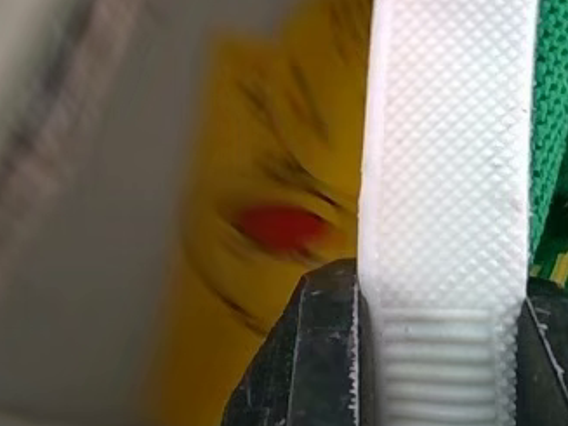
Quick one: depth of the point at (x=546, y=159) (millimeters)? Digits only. 86
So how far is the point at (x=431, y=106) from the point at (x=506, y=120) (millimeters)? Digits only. 9
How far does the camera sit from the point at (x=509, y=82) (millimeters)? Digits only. 82
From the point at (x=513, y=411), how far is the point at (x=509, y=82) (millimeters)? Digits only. 40
